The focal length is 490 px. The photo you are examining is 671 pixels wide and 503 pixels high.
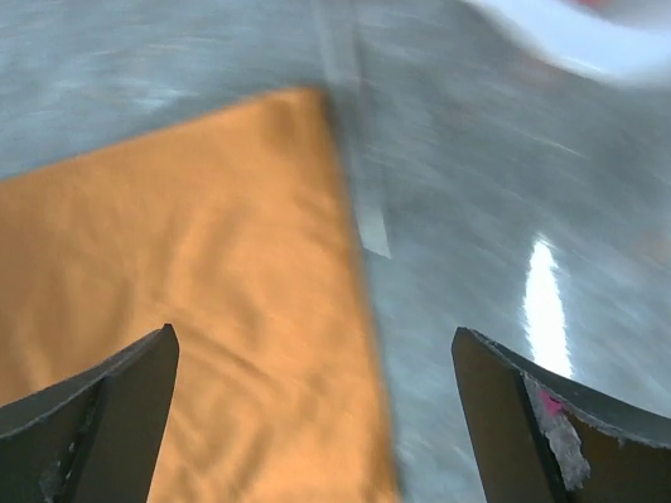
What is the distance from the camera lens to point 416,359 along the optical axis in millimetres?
263

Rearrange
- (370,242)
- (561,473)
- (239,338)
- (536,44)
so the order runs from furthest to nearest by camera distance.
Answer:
(239,338) → (370,242) → (536,44) → (561,473)

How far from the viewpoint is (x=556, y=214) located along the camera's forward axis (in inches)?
9.29

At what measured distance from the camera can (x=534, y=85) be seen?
23.2 cm

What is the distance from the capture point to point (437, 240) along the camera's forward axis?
0.827 ft

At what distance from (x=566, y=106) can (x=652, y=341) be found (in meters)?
0.116

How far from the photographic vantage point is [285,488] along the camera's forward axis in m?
0.294

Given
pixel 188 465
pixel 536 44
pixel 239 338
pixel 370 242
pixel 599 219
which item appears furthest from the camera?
pixel 188 465

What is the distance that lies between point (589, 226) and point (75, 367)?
32.4 centimetres

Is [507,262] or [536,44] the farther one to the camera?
[507,262]

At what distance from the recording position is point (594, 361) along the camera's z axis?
0.239 meters

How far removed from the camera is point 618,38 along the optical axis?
13.0cm

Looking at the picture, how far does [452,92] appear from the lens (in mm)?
242

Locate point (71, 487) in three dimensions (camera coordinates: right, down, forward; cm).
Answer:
(-4.7, 4.2, 8.4)

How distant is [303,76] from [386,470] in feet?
0.725

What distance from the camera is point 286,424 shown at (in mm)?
288

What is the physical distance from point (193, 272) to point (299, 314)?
2.76 inches

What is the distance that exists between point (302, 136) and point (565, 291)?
0.502ft

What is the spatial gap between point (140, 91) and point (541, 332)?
257mm

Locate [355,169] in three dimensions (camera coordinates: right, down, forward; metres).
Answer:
(0.010, -0.042, 0.259)

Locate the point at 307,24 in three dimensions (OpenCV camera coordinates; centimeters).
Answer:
(-1.5, -11.6, 25.6)

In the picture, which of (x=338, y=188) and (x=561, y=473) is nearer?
(x=561, y=473)

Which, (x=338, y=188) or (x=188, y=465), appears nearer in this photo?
(x=338, y=188)
